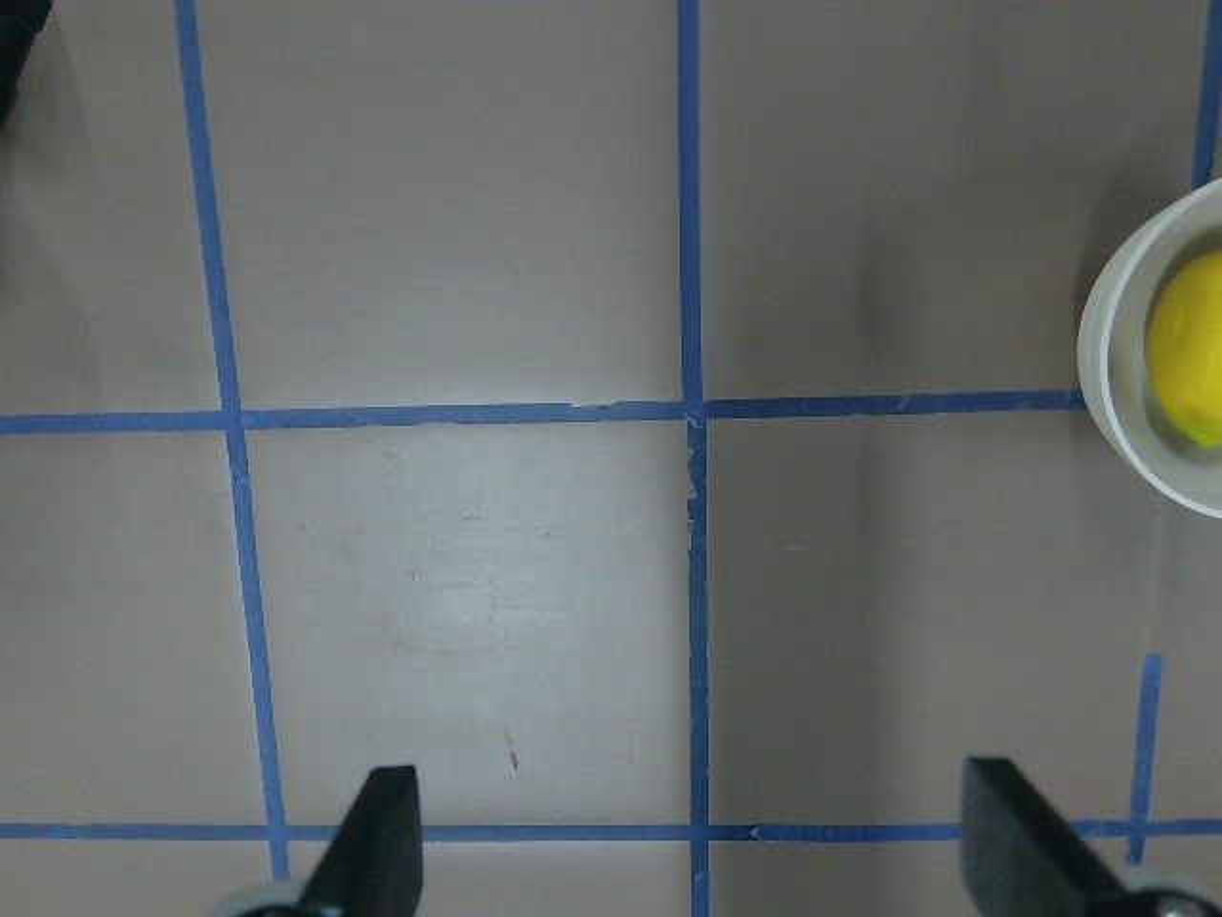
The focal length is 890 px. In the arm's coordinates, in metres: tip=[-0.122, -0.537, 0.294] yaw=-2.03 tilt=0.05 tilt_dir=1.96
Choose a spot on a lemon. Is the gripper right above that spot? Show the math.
Lemon: pixel (1186, 323)
Going straight down, the gripper lands at: (663, 486)
Offset right in the picture ≈ 0.229 m
Offset up in the picture ≈ 0.078 m
Picture right, in the arm's axes = (cos(yaw), sin(yaw)) = (cos(-2.03), sin(-2.03)) = (-0.443, -0.896)
Picture up, in the arm's axes = (-sin(yaw), cos(yaw)) = (0.896, -0.443)
Move = offset right × picture right + offset up × picture up = 0.229 × (-0.443, -0.896) + 0.078 × (0.896, -0.443) = (-0.032, -0.240) m
New position = tip + move = (-0.122, -0.537) + (-0.032, -0.240) = (-0.154, -0.777) m
Distance to move = √((-0.032)² + (-0.240)²) = 0.242 m
Lined up (within 0.02 m)? 0.242 ≥ 0.02, so no
